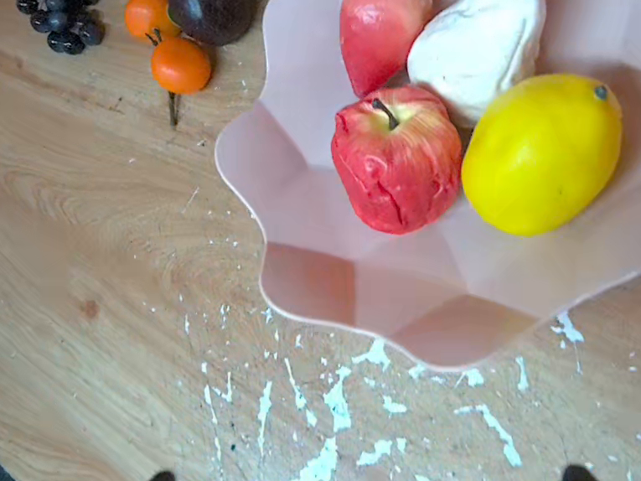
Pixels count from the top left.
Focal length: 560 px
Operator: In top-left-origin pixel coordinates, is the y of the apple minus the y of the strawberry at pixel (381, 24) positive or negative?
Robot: Positive
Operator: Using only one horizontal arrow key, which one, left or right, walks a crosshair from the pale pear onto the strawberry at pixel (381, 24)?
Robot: Left
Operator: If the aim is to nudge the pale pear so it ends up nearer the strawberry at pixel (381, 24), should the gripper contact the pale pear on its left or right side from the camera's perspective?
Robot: Right
